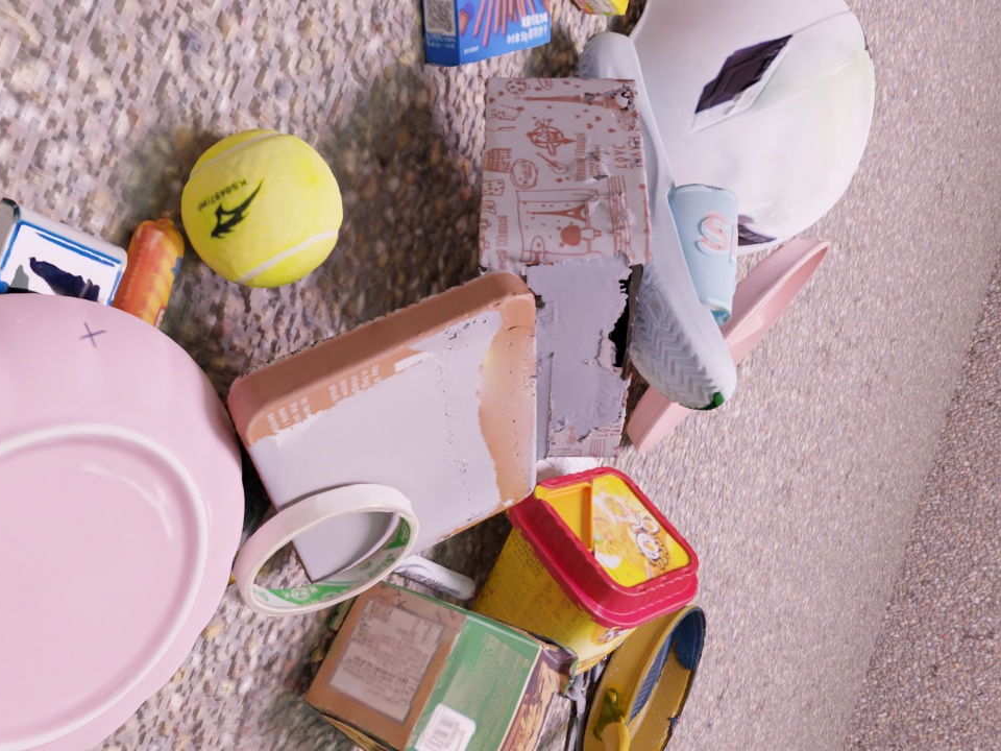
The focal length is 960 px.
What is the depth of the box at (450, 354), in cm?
47.7
